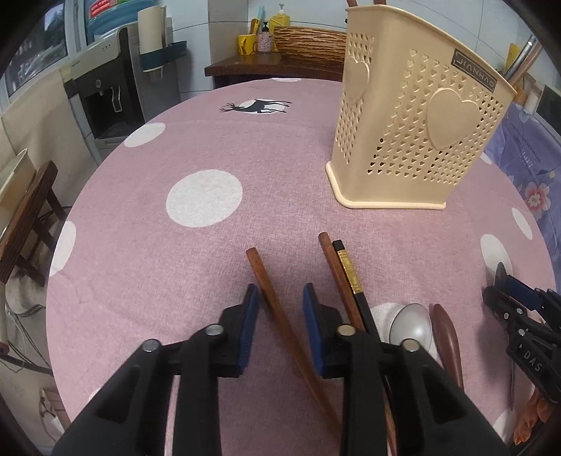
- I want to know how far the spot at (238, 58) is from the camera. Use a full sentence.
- Relative to the camera, the spot at (238, 58) sits at a depth of 64.2 cm.
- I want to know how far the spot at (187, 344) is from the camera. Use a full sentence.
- Relative to the camera, the spot at (187, 344) sits at a depth of 6.5 cm.
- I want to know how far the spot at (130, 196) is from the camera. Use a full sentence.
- Relative to the camera, the spot at (130, 196) sits at a depth of 17.7 cm.
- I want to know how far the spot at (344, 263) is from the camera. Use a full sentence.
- Relative to the camera, the spot at (344, 263) sits at a depth of 13.9 cm.
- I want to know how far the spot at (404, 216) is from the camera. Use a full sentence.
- Relative to the camera, the spot at (404, 216) sits at a depth of 17.4 cm.
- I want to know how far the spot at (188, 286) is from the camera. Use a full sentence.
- Relative to the camera, the spot at (188, 286) sits at a depth of 13.2 cm.
